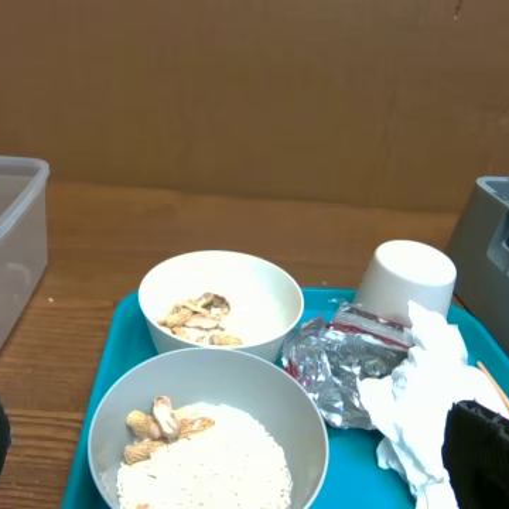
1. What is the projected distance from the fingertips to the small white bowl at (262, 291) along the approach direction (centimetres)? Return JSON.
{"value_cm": 25.7}
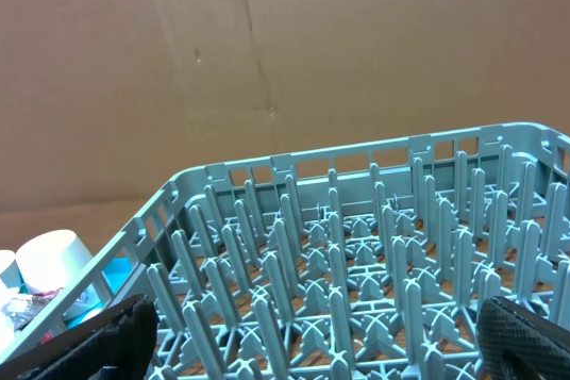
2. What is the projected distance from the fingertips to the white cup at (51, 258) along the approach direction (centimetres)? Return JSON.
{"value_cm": 23.1}
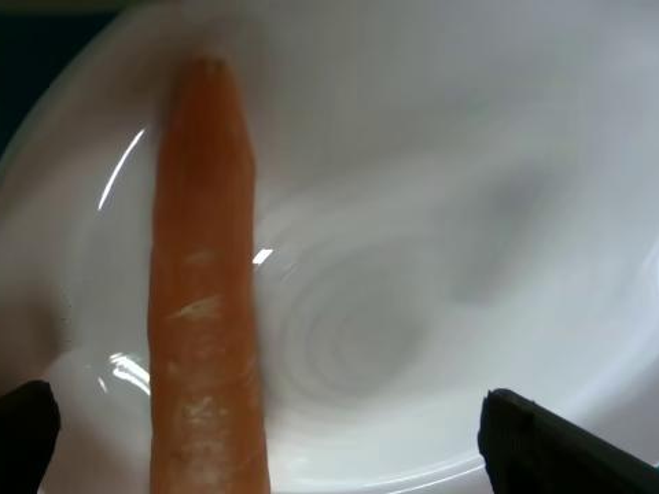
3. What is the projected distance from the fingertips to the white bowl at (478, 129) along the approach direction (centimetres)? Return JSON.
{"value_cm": 1.8}
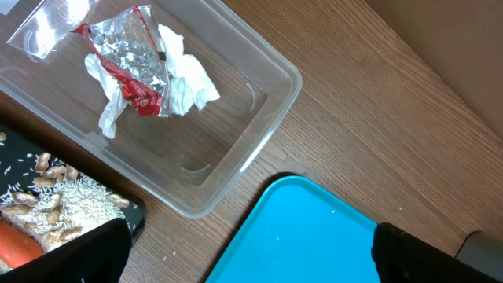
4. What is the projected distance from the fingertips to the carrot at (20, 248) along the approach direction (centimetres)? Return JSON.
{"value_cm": 13.1}
